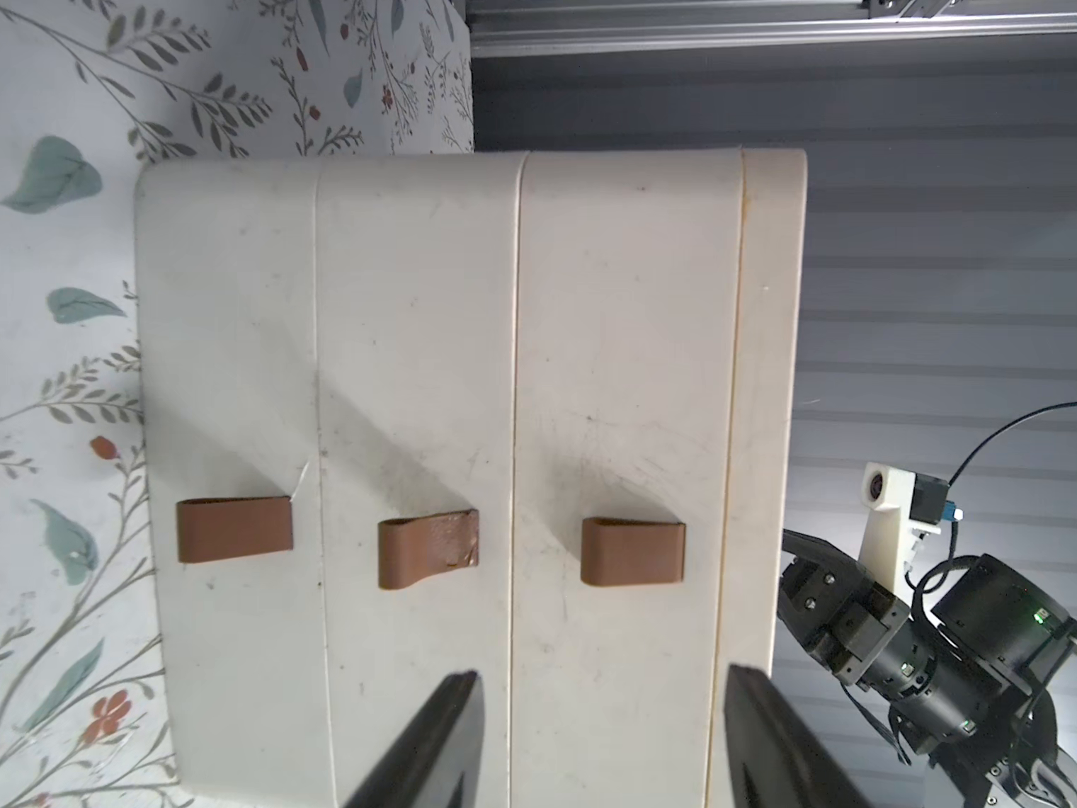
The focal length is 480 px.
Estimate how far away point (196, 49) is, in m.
0.203
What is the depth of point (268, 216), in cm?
17.3
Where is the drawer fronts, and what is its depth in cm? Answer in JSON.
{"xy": [435, 367], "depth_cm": 17.1}
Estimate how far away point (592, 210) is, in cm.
15.8
